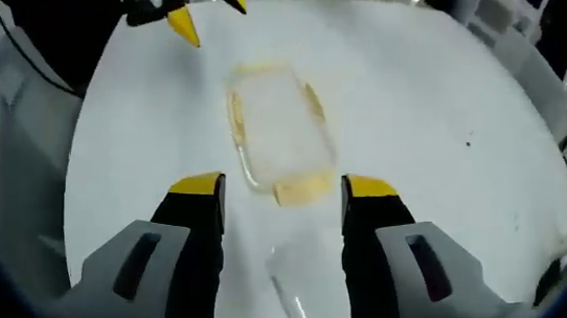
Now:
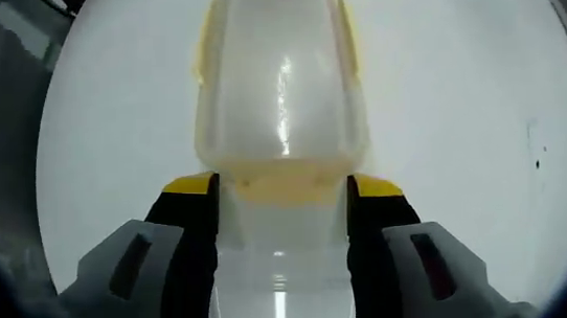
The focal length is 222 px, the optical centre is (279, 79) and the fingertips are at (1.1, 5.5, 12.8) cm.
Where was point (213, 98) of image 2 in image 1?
[246, 152]
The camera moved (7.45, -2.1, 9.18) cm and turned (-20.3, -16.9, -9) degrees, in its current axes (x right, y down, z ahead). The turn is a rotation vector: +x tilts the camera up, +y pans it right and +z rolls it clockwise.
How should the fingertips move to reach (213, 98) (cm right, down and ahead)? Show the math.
In image 1: (246, 152)
Lens distortion: small
With the camera's turn undone = (246, 152) rotated by (20.3, 16.9, 9) degrees = (308, 70)
Disparity in x = 308 - 213 = 95 px
Pixels from centre = 308 - 279 = 29 px
Depth = (focal length * move right - pixels from centre * move ahead) / disparity = (222 * 7.45 - 29 * 9.18) / 95 = (1653.9 - 266.22) / 95 = 1387.68 / 95 = 14.6 cm
Right of the camera = (x - centre x) * depth / focal length = (213 - 279) * 14.6 / 222 = -4.3 cm
Down from the camera = (y - centre y) * depth / focal length = (98 - 79) * 14.6 / 222 = 1.2 cm
Offset = (right, down, depth) - fingertips = (-4.3, 1.2, 14.6) - (1.1, 5.5, 12.8) = (-5.4, -4.3, 1.8) cm
Would closing now pinch that exact spot? no
